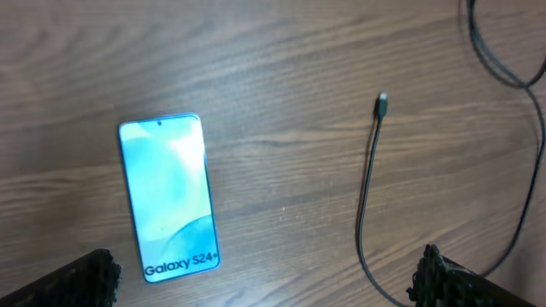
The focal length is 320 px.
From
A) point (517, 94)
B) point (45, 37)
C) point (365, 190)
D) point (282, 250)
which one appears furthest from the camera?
point (517, 94)

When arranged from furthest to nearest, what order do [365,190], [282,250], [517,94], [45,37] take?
[517,94] > [365,190] > [282,250] > [45,37]

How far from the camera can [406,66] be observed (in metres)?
0.397

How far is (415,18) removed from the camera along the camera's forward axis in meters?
0.398

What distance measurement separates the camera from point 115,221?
0.983 feet

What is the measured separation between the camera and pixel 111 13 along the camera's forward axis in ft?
0.948

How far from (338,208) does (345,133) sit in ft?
0.293

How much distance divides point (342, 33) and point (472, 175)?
0.891 ft

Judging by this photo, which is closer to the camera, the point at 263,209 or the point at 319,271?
the point at 263,209

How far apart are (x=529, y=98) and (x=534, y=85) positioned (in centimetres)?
2.2

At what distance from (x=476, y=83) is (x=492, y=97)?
3.7 cm

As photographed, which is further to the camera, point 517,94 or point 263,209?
point 517,94

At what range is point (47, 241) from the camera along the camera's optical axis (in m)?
0.283

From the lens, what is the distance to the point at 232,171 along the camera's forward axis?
33.3 cm

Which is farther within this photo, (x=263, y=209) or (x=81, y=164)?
(x=263, y=209)

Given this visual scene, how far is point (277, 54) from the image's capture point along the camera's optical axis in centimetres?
34.2

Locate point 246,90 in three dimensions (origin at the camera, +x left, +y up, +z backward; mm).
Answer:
(28, 66, -333)

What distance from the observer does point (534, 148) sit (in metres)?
0.482

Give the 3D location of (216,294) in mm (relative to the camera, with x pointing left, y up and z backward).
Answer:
(60, -150, -335)

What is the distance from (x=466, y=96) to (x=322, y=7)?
9.34 inches

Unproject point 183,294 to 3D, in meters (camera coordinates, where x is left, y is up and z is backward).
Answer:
(0.092, -0.145, -0.324)

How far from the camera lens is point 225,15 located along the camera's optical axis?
322mm
